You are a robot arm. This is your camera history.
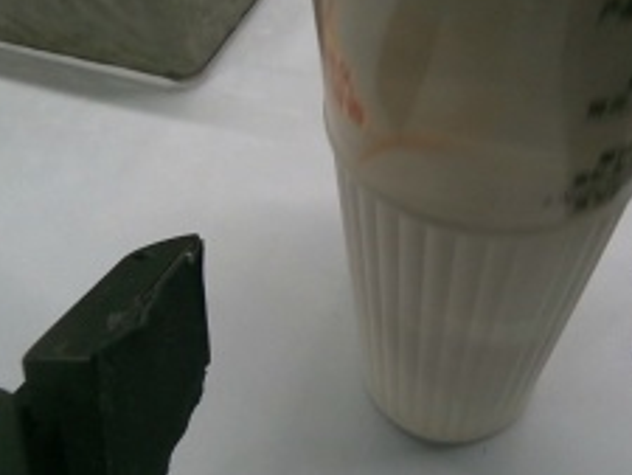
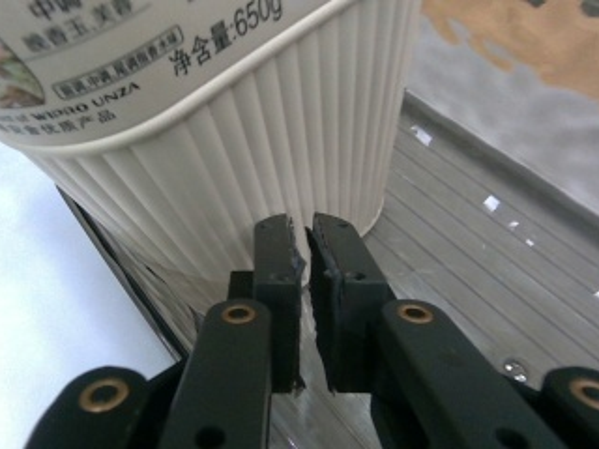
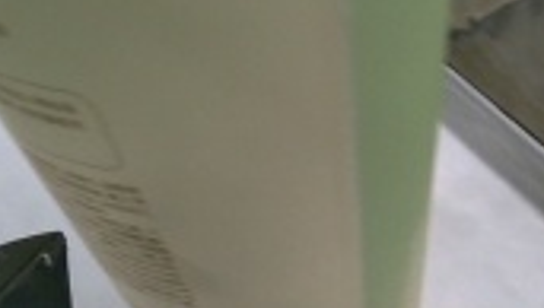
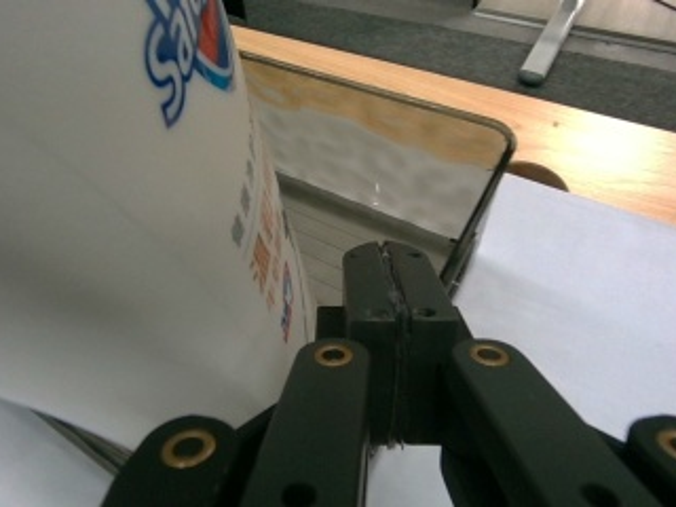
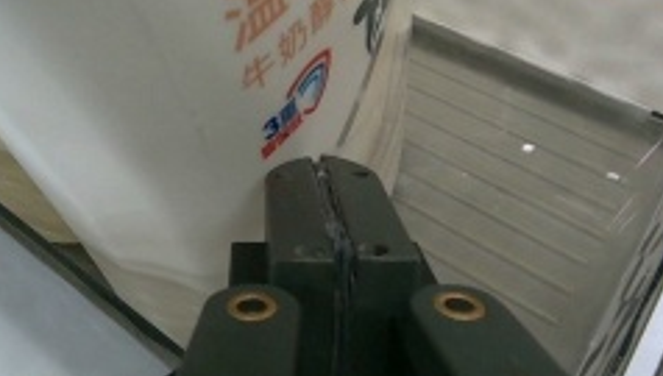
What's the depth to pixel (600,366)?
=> roughly 16.6cm
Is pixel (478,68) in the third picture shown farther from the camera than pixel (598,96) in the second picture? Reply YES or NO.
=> YES
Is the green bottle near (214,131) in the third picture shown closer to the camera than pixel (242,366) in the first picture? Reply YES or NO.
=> YES
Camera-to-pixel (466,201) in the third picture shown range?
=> roughly 24.2cm
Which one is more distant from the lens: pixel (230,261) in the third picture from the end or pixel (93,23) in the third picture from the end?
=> pixel (230,261) in the third picture from the end
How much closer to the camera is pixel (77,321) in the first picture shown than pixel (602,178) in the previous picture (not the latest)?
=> 18.7cm
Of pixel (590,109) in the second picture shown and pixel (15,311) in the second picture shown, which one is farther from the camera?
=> pixel (15,311) in the second picture shown
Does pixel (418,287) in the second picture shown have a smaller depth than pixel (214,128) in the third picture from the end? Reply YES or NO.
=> NO
